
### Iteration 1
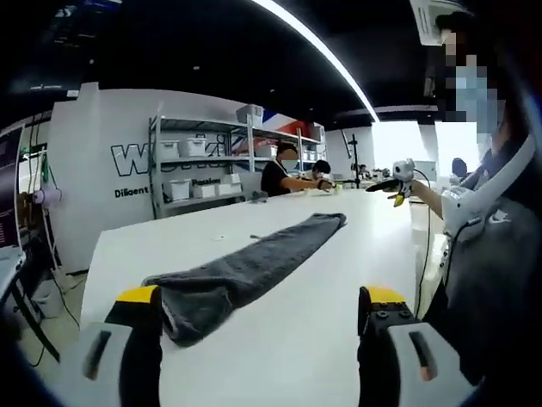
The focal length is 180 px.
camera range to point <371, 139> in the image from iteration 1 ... 5.4 m.
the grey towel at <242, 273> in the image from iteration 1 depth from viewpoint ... 0.3 m.

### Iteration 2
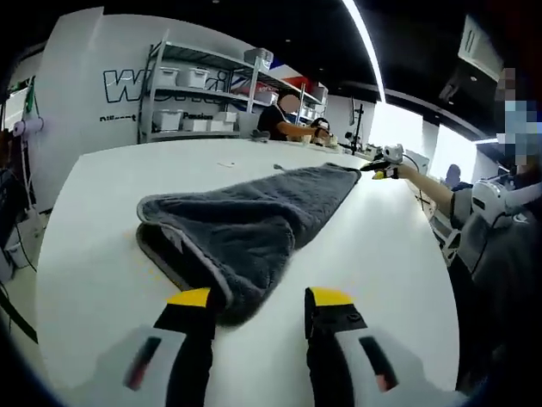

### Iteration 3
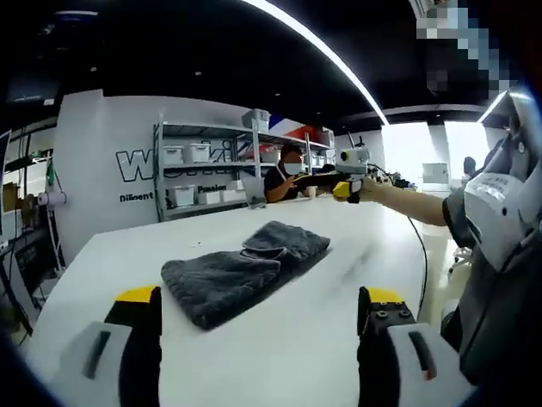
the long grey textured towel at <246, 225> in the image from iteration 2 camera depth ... 0.2 m.
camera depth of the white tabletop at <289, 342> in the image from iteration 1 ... 0.2 m.
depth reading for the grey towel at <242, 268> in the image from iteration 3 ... 0.3 m.
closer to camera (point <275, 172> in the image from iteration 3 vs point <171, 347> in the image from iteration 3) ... Point <171, 347> in the image from iteration 3.
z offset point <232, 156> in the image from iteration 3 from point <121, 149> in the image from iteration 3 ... 1.4 m.
